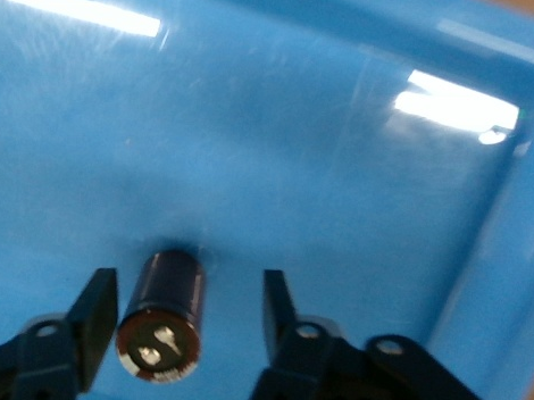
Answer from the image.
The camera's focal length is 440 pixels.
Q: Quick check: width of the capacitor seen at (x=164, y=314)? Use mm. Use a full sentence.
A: The capacitor seen at (x=164, y=314) measures 27 millimeters across.
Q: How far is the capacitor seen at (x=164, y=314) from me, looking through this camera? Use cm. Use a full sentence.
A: Seen from the camera, the capacitor seen at (x=164, y=314) lies at a depth of 15.0 centimeters.
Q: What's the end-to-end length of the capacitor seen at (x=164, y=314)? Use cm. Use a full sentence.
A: The true length of the capacitor seen at (x=164, y=314), not its pixel size, is 5.1 centimeters.
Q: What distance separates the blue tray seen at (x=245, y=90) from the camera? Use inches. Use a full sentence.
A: The depth of the blue tray seen at (x=245, y=90) is 7.1 inches.
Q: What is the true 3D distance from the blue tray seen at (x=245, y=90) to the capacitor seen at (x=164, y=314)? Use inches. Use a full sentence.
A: The distance separating the blue tray seen at (x=245, y=90) and the capacitor seen at (x=164, y=314) is roughly 3.6 inches.
